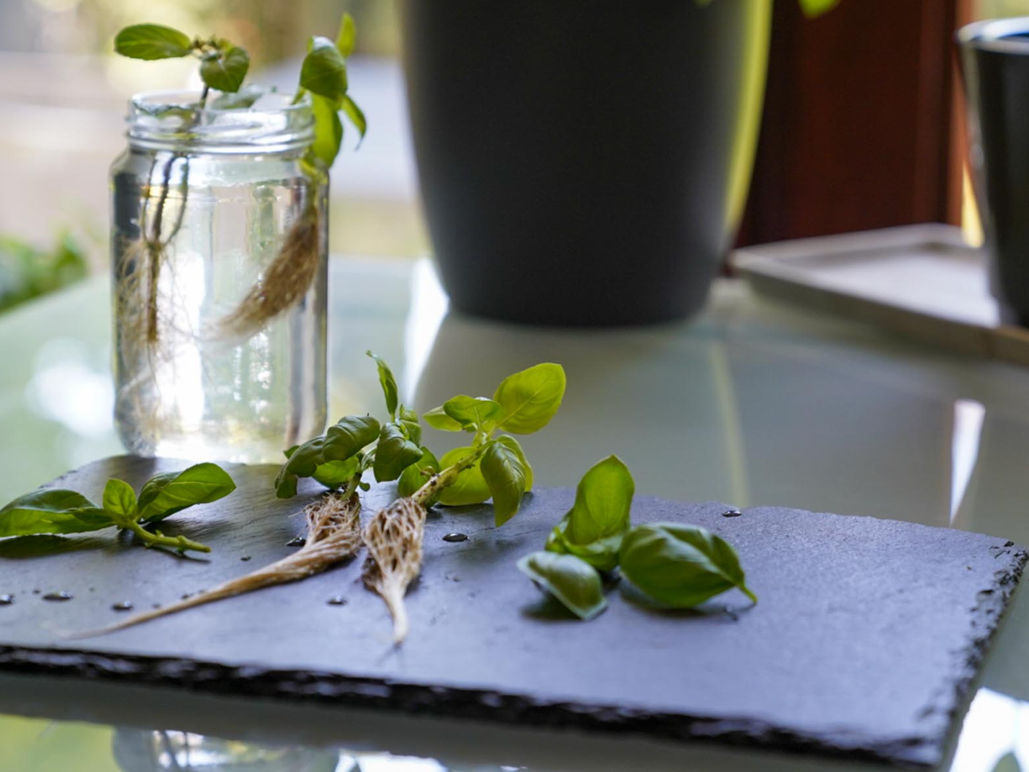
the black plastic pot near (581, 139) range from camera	103 cm
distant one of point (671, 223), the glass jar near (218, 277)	point (671, 223)
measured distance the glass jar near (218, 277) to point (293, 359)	4 cm
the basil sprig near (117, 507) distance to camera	74 cm
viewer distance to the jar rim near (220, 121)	82 cm
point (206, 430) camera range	84 cm
